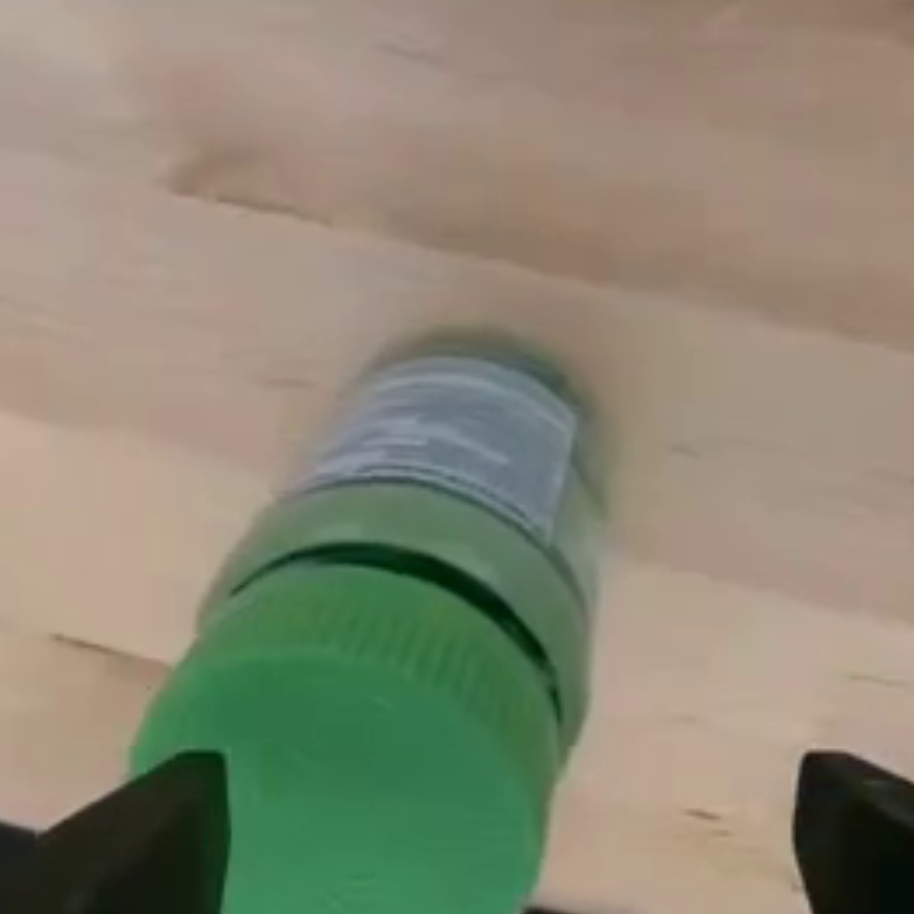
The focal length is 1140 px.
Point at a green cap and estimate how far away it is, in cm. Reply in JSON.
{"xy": [362, 695], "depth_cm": 11.0}
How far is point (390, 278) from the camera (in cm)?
18.6
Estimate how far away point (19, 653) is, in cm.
24.1
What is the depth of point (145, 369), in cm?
20.2
